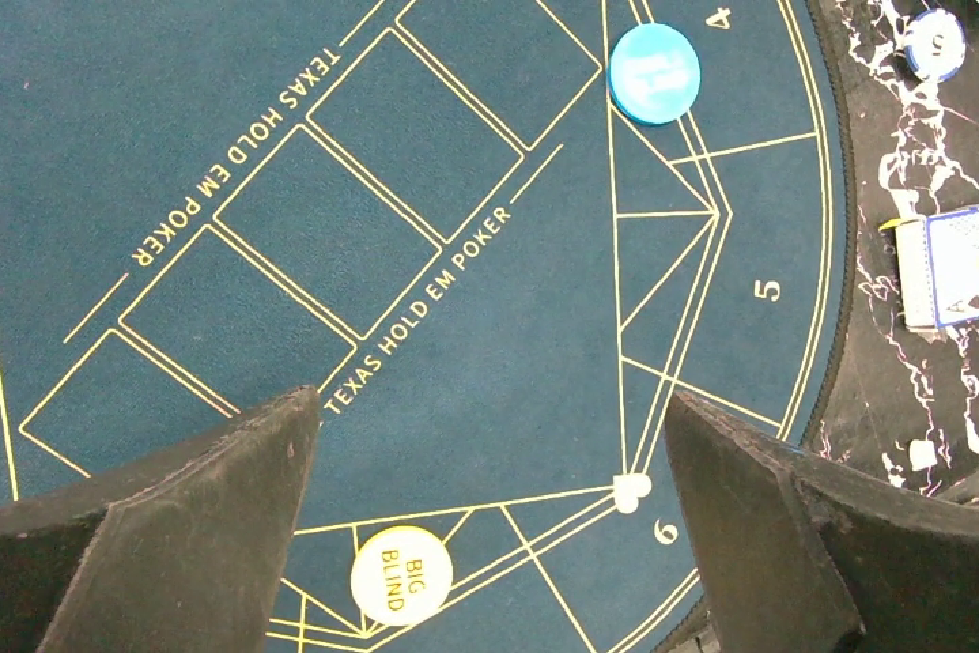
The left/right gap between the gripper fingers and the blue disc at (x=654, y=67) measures 8.3 centimetres right.
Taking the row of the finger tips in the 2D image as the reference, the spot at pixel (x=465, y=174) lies above it.
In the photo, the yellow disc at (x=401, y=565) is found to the left of the gripper.
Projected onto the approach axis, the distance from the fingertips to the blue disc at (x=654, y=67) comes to 21.6 centimetres.
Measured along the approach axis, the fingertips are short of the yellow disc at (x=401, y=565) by 1.6 centimetres.
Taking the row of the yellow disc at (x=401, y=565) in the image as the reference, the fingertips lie above it.
